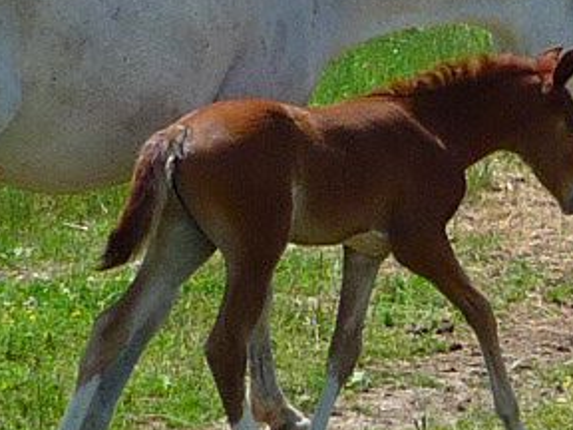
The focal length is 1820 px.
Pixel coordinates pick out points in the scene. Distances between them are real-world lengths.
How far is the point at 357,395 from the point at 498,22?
5.25ft

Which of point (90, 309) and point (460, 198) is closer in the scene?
point (460, 198)

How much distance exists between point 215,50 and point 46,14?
71 centimetres

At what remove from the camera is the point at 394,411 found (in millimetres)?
6835

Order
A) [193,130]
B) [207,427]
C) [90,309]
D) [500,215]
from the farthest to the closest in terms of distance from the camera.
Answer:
[500,215]
[90,309]
[207,427]
[193,130]

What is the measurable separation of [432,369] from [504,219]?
2555mm

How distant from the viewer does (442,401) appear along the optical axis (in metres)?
6.96

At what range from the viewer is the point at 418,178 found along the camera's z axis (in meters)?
5.78

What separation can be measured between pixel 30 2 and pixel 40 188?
2.17ft

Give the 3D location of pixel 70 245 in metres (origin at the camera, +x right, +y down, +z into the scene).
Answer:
(-1.06, 0.15, 8.93)

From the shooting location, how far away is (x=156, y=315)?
570 cm

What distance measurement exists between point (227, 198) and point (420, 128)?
0.85m

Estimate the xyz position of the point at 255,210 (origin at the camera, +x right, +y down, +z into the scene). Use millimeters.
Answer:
(-91, -15, 5363)

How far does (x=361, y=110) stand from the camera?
19.1 ft

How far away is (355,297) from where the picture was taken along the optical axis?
19.7ft

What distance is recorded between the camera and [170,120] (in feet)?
19.7

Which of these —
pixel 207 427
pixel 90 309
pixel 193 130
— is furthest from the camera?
pixel 90 309

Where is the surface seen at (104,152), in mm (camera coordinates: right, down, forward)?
(-591, -204, 5896)

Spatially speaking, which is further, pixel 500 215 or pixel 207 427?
pixel 500 215

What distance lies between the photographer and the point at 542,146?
20.5 feet

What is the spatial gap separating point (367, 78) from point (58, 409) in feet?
18.9

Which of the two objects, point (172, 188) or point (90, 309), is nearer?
point (172, 188)

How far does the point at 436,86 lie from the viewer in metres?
6.07
